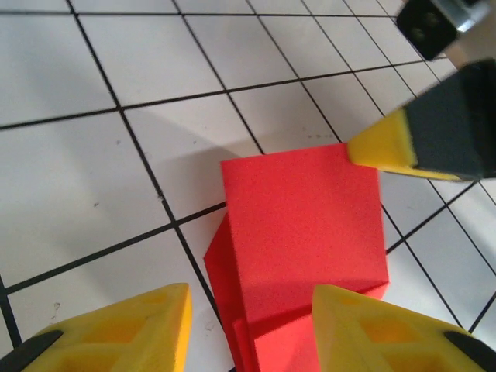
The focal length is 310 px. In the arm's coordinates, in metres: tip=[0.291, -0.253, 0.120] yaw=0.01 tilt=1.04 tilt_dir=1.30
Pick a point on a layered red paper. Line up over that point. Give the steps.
Layered red paper: pixel (300, 228)
Spot straight below the gripper: (170, 329)
Gap right in the picture ≈ 0.061 m
Gap up in the picture ≈ 0.054 m
Picture right, in the arm's axes = (cos(yaw), sin(yaw)) = (cos(0.01), sin(0.01)) = (1.000, 0.010)
Picture up, in the arm's axes = (-sin(yaw), cos(yaw)) = (-0.010, 1.000)
Move = gap right * picture right + gap up * picture up = 0.061 * (1.000, 0.010) + 0.054 * (-0.010, 1.000) = (0.060, 0.055) m
Goal = tip + move = (0.291, -0.253) + (0.060, 0.055) = (0.351, -0.198) m
Length of the move = sqrt(0.060^2 + 0.055^2) = 0.081 m
Lined up before the move (within 0.02 m)? 0.081 >= 0.02, so no
